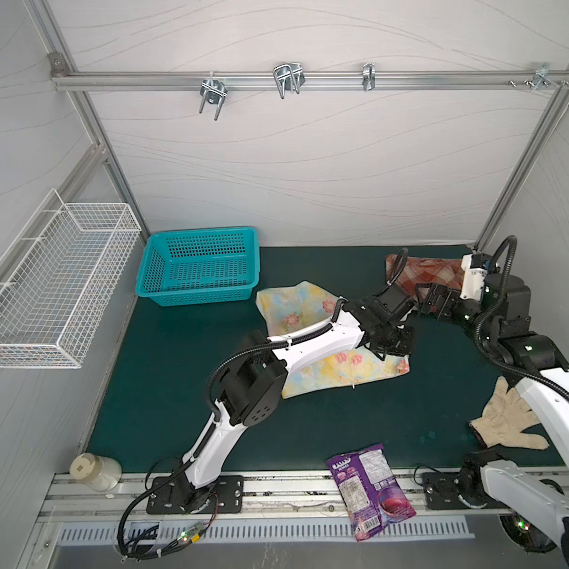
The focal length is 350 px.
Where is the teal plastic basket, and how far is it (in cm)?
(218, 266), 118.1 cm
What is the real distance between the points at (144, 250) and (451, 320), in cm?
90.7
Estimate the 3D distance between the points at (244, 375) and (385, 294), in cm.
32.8
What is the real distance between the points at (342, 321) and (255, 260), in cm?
51.3
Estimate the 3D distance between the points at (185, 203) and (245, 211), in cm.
19.5
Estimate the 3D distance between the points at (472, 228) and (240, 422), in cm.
105.8
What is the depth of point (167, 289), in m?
1.118
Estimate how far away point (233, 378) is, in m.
0.550
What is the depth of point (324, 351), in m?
0.573
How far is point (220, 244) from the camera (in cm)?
118.0
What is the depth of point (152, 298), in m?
1.025
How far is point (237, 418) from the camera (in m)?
0.532
